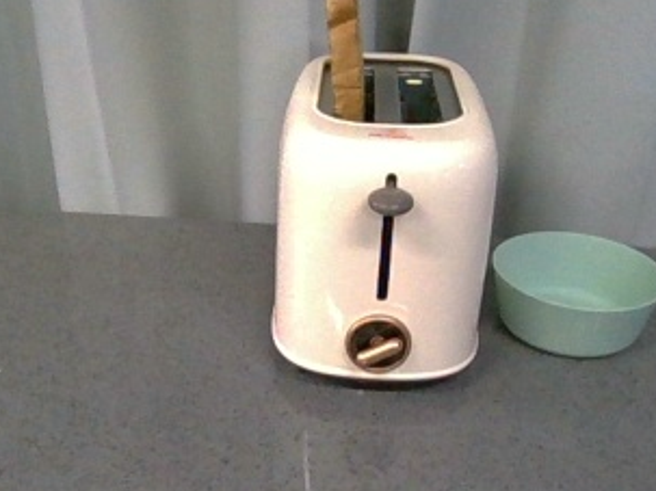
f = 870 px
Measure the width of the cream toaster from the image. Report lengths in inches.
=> For the cream toaster, the width is 4.8 in.
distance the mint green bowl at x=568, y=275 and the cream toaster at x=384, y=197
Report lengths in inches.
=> distance from the mint green bowl at x=568, y=275 to the cream toaster at x=384, y=197 is roughly 10.7 in
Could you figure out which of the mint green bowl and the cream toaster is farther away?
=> Of the mint green bowl and the cream toaster, the more remote from the camera is the mint green bowl.
